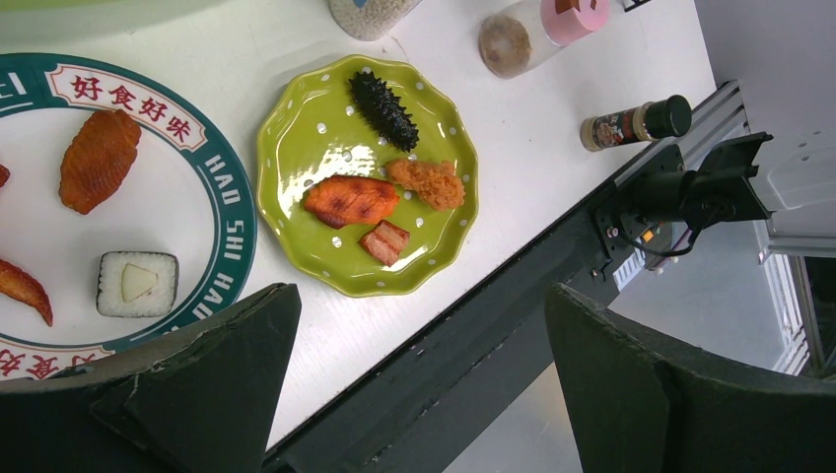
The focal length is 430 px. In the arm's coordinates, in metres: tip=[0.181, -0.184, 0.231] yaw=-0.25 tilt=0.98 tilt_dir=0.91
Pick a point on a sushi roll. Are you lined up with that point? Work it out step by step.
Sushi roll: at (137, 275)
Spot straight below the gripper: (282, 263)
Error right in the image: about -0.094 m
Error up in the image: about -0.003 m
Image right, in the arm's axes = (cos(yaw), sin(yaw)) = (cos(-0.25), sin(-0.25)) = (0.969, -0.247)
Image up, in the arm's axes = (-sin(yaw), cos(yaw)) = (0.247, 0.969)
Move = error right * image right + error up * image up = -0.094 * (0.969, -0.247) + (-0.003) * (0.247, 0.969) = (-0.092, 0.020) m
Goal = tip + move = (0.181, -0.184) + (-0.092, 0.020) = (0.089, -0.164) m
Distance to move = sqrt((-0.092)^2 + 0.020^2) = 0.094 m
Lined up (within 0.02 m)? 0.094 >= 0.02, so no
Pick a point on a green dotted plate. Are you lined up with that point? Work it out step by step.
Green dotted plate: at (320, 143)
Spot straight below the gripper: (282, 263)
Error right in the image: about 0.026 m
Error up in the image: about 0.094 m
Image right, in the arm's axes = (cos(yaw), sin(yaw)) = (cos(-0.25), sin(-0.25)) = (0.969, -0.247)
Image up, in the arm's axes = (-sin(yaw), cos(yaw)) = (0.247, 0.969)
Move = error right * image right + error up * image up = 0.026 * (0.969, -0.247) + 0.094 * (0.247, 0.969) = (0.048, 0.085) m
Goal = tip + move = (0.181, -0.184) + (0.048, 0.085) = (0.229, -0.099) m
Distance to move = sqrt(0.048^2 + 0.085^2) = 0.098 m
Lined up (within 0.02 m)? 0.098 >= 0.02, so no
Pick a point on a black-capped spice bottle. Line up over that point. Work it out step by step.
Black-capped spice bottle: at (657, 120)
Spot straight below the gripper: (282, 263)
Error right in the image: about 0.336 m
Error up in the image: about 0.138 m
Image right, in the arm's axes = (cos(yaw), sin(yaw)) = (cos(-0.25), sin(-0.25)) = (0.969, -0.247)
Image up, in the arm's axes = (-sin(yaw), cos(yaw)) = (0.247, 0.969)
Move = error right * image right + error up * image up = 0.336 * (0.969, -0.247) + 0.138 * (0.247, 0.969) = (0.360, 0.051) m
Goal = tip + move = (0.181, -0.184) + (0.360, 0.051) = (0.541, -0.133) m
Distance to move = sqrt(0.360^2 + 0.051^2) = 0.364 m
Lined up to begin with (within 0.02 m)? 0.364 >= 0.02, so no
